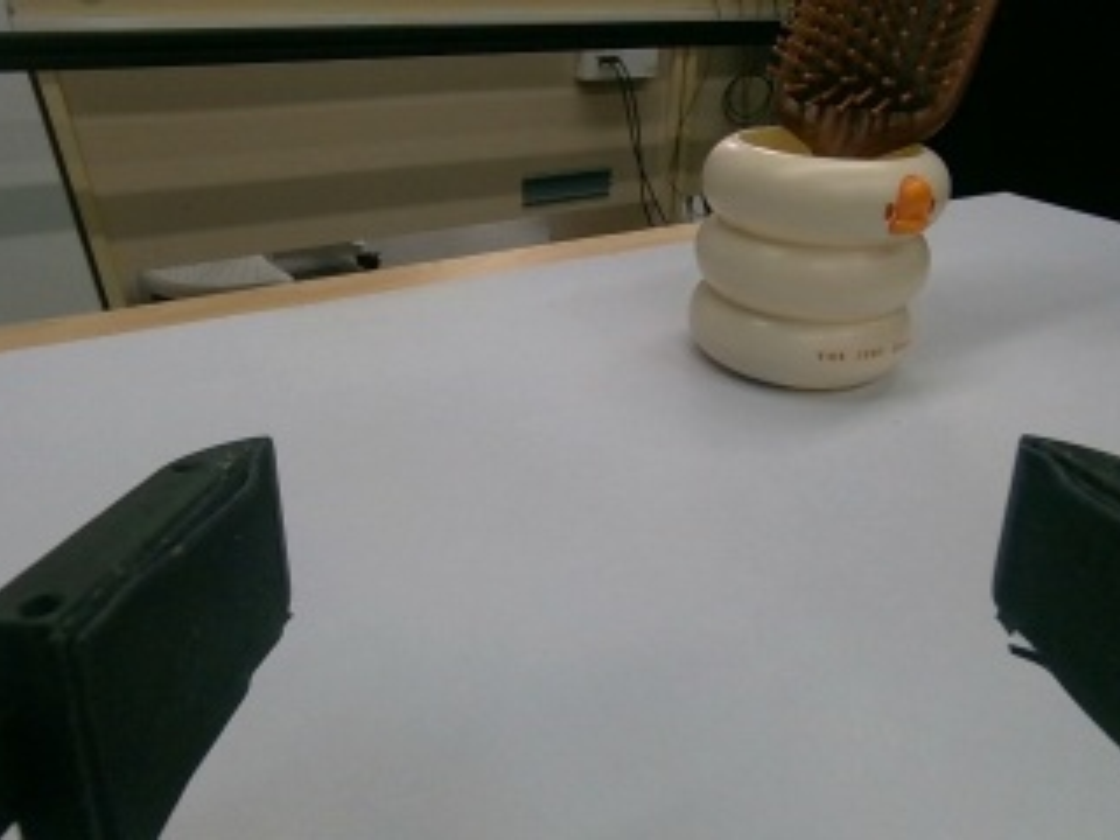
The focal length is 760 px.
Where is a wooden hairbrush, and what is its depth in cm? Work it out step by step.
Pixel: (873, 68)
Opposite edges: (775, 78), (967, 78)
Size in the image = 967 - 775 = 192 px
Real size ≈ 7.8 cm
Depth = focal length × real size / size in the image = 760 × 7.8 / 192 = 30.9 cm
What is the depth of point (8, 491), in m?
0.27
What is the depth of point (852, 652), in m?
0.21
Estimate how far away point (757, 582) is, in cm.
23.3
